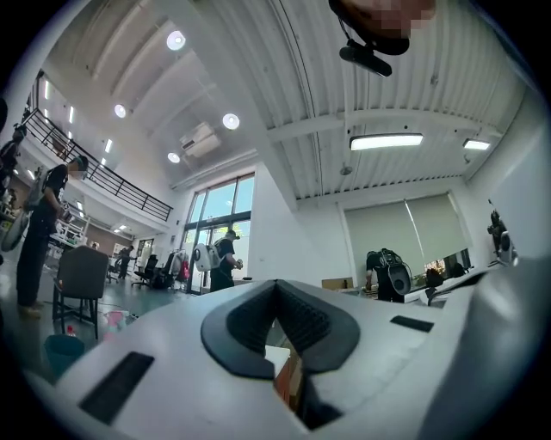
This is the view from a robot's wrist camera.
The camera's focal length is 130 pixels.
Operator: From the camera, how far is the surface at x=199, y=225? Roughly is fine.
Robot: Looks like 4.7 meters.
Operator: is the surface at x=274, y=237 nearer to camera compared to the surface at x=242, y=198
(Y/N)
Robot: Y.
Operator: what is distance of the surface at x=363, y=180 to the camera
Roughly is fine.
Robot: The surface at x=363, y=180 sits about 2.5 meters away.
